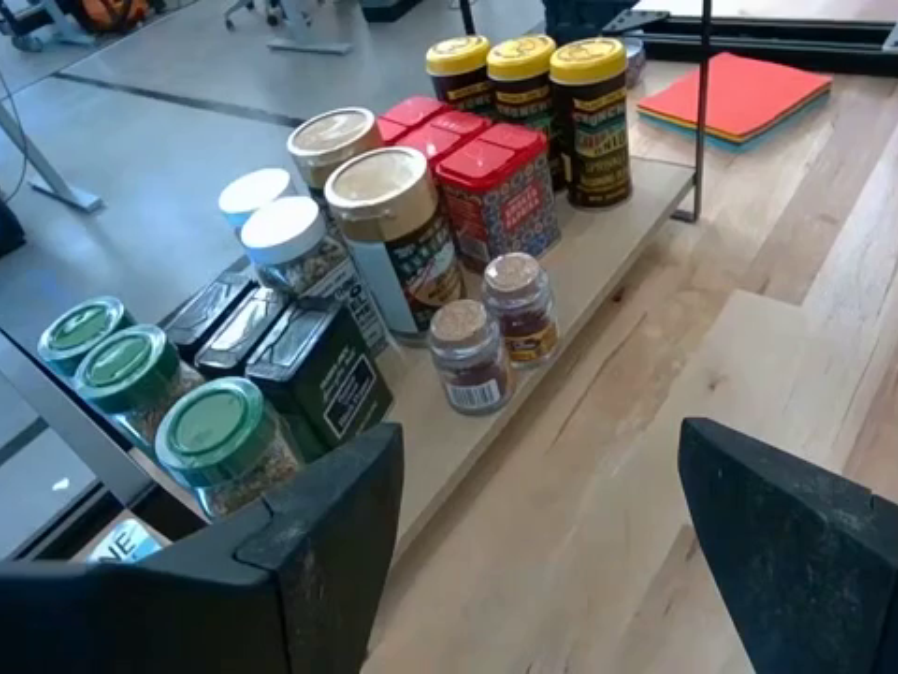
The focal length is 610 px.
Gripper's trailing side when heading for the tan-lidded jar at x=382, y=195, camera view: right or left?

Right

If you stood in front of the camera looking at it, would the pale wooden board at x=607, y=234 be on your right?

No

